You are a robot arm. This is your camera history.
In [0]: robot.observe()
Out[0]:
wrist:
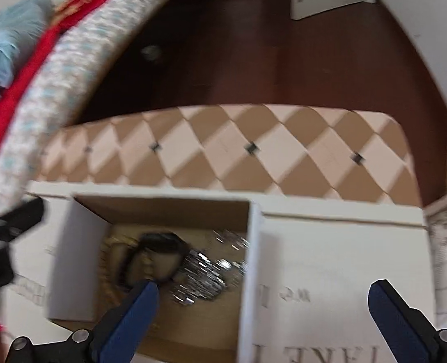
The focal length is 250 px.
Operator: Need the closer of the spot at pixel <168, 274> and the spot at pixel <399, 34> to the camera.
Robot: The spot at pixel <168, 274>
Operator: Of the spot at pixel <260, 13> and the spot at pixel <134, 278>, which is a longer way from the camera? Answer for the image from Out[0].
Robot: The spot at pixel <260, 13>
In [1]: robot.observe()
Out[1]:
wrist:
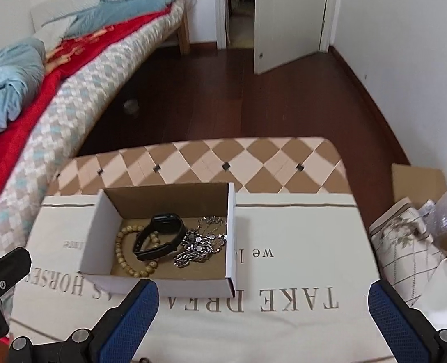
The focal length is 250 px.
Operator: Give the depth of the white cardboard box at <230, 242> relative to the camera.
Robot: Around 9.9 inches
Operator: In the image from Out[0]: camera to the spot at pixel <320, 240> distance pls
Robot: Around 8.9 inches
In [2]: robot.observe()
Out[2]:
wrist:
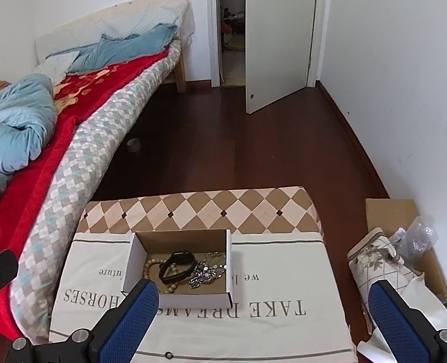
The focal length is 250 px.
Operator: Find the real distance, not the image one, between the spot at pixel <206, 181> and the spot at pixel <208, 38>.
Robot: Around 54.3 inches
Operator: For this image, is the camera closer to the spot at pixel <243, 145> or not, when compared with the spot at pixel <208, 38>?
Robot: Yes
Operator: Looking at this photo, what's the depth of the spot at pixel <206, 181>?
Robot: Around 51.8 inches
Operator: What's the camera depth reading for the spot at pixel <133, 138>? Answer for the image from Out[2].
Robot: Around 67.3 inches
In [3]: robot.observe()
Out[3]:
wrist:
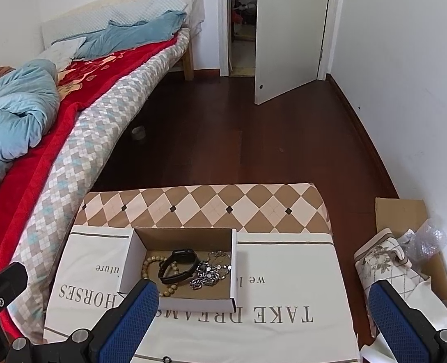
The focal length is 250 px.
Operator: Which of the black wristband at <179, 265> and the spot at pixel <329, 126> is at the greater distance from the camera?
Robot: The spot at pixel <329, 126>
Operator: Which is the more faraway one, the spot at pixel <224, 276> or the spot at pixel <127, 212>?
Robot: The spot at pixel <127, 212>
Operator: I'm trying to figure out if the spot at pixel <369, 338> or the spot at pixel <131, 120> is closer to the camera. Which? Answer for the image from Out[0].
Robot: The spot at pixel <369, 338>
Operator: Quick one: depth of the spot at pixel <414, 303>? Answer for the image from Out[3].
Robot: Around 20.7 inches
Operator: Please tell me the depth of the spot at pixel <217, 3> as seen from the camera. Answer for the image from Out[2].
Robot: Around 67.4 inches
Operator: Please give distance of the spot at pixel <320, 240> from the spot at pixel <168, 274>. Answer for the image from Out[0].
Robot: Around 5.8 inches
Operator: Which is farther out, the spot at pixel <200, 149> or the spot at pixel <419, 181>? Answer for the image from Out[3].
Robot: The spot at pixel <200, 149>
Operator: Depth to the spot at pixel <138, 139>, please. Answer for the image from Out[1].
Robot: Around 49.1 inches
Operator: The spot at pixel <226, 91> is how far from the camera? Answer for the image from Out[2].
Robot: Around 84.9 inches
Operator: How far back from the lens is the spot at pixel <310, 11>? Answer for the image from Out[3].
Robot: Around 59.4 inches
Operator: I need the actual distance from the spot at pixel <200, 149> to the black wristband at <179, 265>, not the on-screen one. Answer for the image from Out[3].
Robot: Around 41.0 inches
